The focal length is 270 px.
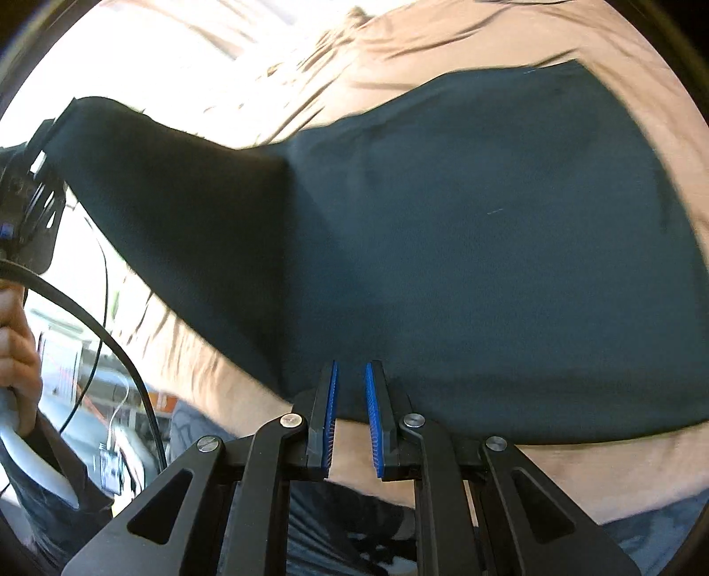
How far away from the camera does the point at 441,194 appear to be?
0.502 ft

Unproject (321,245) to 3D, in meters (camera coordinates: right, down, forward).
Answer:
(-0.021, -0.033, 0.184)

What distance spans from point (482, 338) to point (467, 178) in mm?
95

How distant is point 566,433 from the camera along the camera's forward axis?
0.260 ft

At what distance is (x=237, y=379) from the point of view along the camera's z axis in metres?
0.201

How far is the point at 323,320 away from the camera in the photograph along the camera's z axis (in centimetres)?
16.3

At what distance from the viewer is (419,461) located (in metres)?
0.062

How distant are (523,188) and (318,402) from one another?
0.490 ft

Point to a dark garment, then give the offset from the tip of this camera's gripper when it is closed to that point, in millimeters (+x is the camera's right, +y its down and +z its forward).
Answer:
(488, 248), offset (68, -60, 0)

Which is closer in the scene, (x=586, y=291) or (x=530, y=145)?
(x=586, y=291)

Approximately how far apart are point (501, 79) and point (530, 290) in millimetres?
177

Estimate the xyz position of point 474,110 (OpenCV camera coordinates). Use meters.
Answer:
(0.088, -0.133, 0.154)

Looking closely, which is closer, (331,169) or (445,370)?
(445,370)

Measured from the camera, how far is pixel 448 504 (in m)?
0.044

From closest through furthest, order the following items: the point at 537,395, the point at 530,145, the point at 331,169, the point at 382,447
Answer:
the point at 382,447
the point at 537,395
the point at 530,145
the point at 331,169

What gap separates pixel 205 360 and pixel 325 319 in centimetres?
15.3

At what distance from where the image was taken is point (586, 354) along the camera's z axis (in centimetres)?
8.6

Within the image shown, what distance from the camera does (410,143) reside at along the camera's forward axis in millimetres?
178
